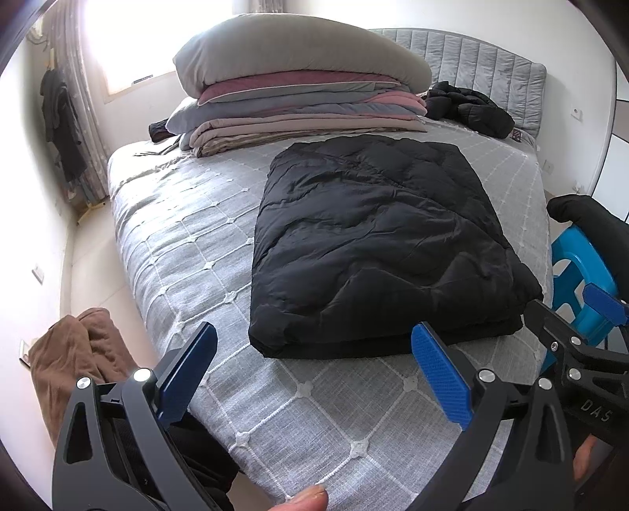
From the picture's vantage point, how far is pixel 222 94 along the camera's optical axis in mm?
561

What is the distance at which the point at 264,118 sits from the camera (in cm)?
64.6

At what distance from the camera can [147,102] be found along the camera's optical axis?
1160 mm

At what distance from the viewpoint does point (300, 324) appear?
17.4 cm

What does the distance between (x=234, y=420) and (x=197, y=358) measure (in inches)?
5.13

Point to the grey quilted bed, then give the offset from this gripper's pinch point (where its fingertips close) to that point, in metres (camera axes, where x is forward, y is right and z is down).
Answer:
(189, 244), offset (0.214, -0.192, -0.055)

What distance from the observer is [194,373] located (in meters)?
0.083

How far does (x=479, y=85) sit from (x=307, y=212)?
1772 mm

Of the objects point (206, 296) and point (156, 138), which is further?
point (156, 138)

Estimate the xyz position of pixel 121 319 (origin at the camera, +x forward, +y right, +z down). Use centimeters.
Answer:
(69.2, -72.7, 23.7)

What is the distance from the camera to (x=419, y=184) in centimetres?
24.5

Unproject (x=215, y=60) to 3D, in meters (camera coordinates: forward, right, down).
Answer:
(0.454, -0.260, -0.525)

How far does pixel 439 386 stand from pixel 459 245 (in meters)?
0.154

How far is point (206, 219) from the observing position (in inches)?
15.43

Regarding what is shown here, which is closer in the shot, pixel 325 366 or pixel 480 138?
pixel 325 366

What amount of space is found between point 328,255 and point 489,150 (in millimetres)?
942

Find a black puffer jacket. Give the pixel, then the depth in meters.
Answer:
(377, 244), 0.190 meters

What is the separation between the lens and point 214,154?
0.643 metres

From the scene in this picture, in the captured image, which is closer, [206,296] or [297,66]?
[206,296]
